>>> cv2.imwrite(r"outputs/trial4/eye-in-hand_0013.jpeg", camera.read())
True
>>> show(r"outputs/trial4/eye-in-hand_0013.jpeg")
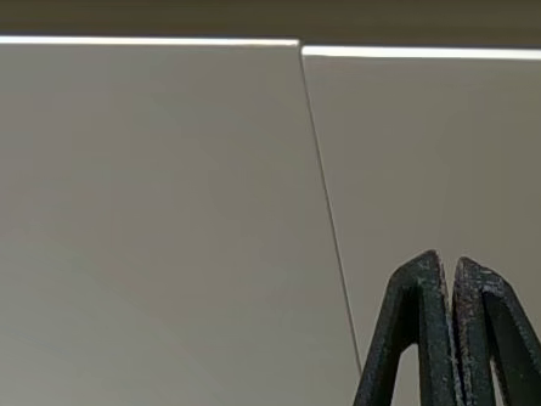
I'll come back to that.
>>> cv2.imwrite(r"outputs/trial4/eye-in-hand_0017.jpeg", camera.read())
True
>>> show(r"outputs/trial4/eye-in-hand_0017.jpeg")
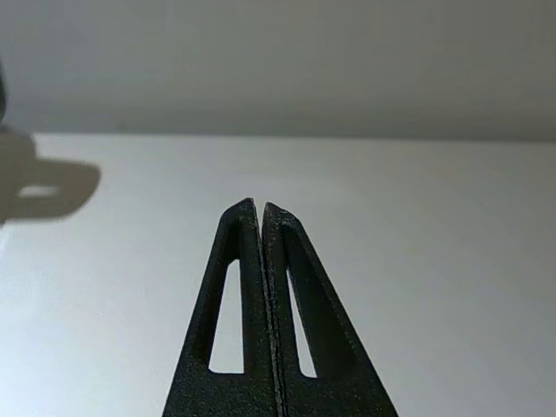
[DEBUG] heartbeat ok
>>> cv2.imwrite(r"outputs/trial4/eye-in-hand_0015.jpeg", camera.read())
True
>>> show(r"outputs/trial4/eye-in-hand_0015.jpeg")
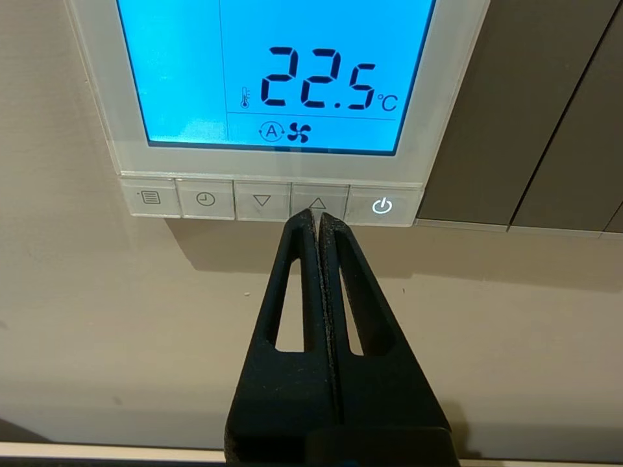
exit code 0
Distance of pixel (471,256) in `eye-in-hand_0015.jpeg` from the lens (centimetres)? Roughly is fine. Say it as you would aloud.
Seventeen centimetres.

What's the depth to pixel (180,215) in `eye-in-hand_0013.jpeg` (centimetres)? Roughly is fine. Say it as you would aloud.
Thirty-six centimetres.

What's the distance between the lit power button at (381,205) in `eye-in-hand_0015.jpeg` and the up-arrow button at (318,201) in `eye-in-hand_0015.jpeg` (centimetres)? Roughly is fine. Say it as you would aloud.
Two centimetres.

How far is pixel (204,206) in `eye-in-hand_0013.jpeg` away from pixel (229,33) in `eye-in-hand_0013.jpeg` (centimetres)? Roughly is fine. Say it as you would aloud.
Eight centimetres.

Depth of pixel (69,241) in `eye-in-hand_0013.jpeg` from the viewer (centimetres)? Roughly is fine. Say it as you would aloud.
Thirty-nine centimetres.

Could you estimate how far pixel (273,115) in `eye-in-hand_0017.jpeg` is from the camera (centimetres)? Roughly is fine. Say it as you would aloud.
Fifty centimetres.

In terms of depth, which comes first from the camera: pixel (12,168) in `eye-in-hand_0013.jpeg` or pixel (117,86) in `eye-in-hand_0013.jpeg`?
Pixel (117,86) in `eye-in-hand_0013.jpeg`.

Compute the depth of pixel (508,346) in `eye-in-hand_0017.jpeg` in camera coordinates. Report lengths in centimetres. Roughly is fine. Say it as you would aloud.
Thirty-four centimetres.

